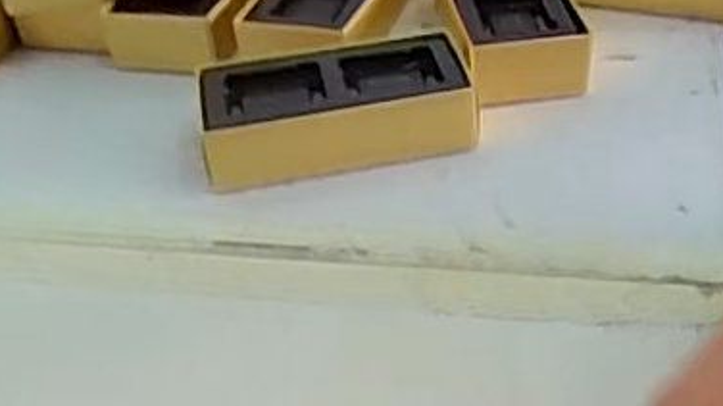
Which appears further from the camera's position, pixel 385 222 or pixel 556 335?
pixel 385 222

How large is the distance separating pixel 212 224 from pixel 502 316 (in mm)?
126

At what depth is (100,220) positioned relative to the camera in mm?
455

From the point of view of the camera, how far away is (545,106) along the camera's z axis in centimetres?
49.5

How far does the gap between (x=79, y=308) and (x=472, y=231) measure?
15.0 centimetres

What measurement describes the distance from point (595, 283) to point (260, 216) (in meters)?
0.138

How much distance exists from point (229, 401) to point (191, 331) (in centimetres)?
3.9

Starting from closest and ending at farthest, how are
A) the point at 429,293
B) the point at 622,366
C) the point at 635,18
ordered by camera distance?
the point at 622,366, the point at 429,293, the point at 635,18

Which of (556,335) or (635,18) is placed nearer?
(556,335)

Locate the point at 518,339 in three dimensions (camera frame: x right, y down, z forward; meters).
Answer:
(0.055, 0.048, 0.384)

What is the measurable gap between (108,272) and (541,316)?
168 mm

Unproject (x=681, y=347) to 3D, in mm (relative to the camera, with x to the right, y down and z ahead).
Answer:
(109, 49, 367)

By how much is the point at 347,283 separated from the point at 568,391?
98mm

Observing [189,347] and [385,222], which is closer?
[189,347]

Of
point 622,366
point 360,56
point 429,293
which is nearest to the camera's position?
point 622,366

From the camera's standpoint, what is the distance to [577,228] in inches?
16.84

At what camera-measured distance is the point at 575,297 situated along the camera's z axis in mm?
397

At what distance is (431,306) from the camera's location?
400mm

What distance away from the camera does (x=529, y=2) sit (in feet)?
1.726

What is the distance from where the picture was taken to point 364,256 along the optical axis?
427mm

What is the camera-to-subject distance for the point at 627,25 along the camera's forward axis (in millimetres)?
551

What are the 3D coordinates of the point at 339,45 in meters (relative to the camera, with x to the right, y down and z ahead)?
(-0.009, -0.071, 0.498)

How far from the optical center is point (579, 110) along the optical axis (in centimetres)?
49.4
